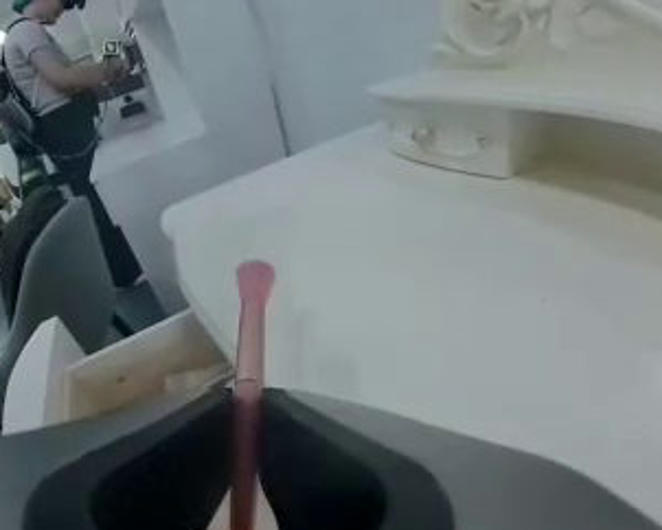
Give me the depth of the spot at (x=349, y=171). 41.7 centimetres.
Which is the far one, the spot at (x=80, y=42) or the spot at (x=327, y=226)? The spot at (x=80, y=42).
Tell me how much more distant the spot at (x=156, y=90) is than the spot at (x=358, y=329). 102.1 centimetres.
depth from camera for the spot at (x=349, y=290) 24.2 centimetres.
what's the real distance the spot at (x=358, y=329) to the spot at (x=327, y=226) 13.2 centimetres.
